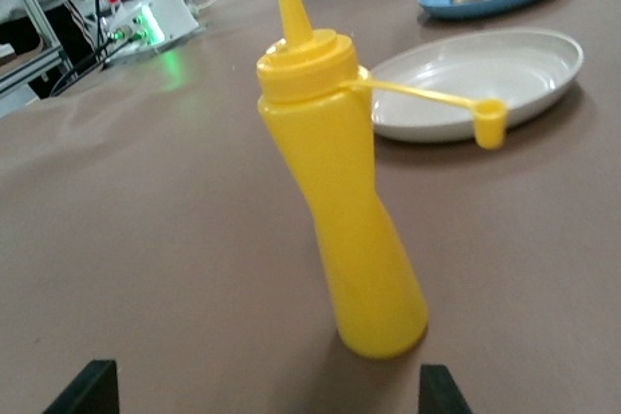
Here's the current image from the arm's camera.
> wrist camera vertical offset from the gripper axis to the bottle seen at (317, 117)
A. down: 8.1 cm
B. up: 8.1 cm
B. up: 8.1 cm
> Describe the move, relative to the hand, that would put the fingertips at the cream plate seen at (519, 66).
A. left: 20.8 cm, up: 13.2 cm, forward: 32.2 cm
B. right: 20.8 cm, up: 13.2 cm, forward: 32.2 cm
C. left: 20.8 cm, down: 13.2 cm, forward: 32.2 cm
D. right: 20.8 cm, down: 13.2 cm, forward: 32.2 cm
B. right: 20.8 cm, up: 13.2 cm, forward: 32.2 cm
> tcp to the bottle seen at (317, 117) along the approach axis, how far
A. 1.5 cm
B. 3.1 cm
B. 3.1 cm
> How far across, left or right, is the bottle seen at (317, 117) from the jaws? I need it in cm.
Right: 1.5 cm
